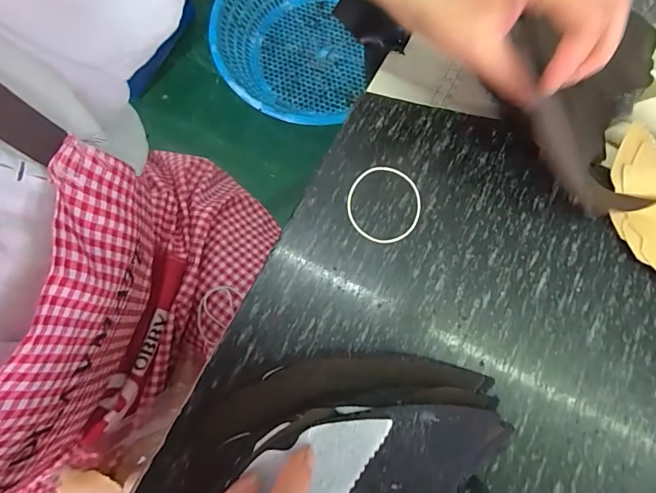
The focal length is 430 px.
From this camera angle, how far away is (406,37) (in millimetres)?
352

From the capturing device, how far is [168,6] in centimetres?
27.9

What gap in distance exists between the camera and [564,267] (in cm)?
29.8

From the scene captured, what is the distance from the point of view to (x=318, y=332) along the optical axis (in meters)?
0.31

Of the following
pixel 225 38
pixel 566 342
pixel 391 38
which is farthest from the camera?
pixel 225 38

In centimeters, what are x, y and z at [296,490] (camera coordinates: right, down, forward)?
(-1.3, 11.7, 22.6)

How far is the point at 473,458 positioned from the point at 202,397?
17.7 cm

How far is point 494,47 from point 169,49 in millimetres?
1222

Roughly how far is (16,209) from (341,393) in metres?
0.20

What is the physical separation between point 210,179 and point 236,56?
79.2 centimetres

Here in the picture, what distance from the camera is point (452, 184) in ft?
1.04

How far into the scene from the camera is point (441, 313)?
11.93 inches

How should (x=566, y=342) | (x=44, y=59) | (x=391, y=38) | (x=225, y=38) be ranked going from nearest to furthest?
(x=44, y=59), (x=566, y=342), (x=391, y=38), (x=225, y=38)

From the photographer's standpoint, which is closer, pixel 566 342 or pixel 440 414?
pixel 440 414

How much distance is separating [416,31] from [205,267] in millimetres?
308

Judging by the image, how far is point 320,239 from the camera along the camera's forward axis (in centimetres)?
32.1

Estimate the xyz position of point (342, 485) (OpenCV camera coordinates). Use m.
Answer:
(0.010, 0.128, 0.250)

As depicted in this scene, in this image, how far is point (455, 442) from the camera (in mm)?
247

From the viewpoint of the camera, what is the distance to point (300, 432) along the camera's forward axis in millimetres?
254

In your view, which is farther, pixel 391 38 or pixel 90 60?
pixel 391 38

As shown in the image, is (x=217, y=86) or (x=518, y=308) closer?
(x=518, y=308)

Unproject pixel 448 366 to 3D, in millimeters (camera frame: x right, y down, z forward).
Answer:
(77, 75, 275)

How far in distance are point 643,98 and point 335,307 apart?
0.918 ft
